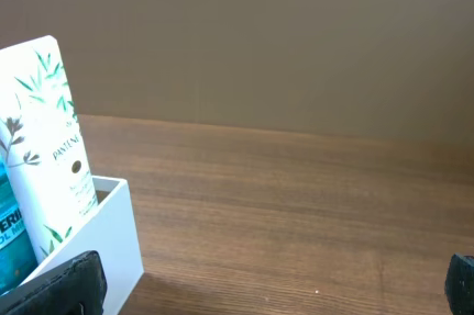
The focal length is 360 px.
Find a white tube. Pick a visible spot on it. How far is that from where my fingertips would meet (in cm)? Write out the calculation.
Where the fingertips would meet: pixel (284, 270), depth ≈ 9.5 cm
White tube: pixel (18, 72), depth ≈ 20.6 cm
Forward = object depth − fingertip depth = 20.6 − 9.5 = 11.1 cm
Right of the fingertips ≈ -15.5 cm
Down from the fingertips ≈ -7.4 cm
Straight-line distance = √(forward² + right² + down²) = √(11.1² + (-15.5)² + (-7.4)²) = 20.5 cm
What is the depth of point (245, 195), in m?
0.449
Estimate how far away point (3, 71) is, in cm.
19.9
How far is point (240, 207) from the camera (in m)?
0.427
